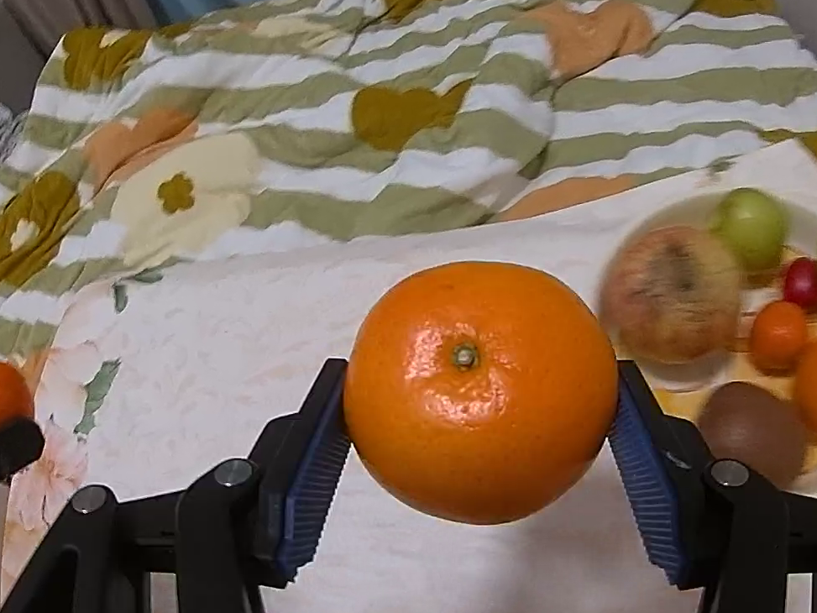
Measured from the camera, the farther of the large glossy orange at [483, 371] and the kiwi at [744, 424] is the kiwi.
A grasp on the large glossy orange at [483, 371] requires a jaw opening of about 2.1 inches.
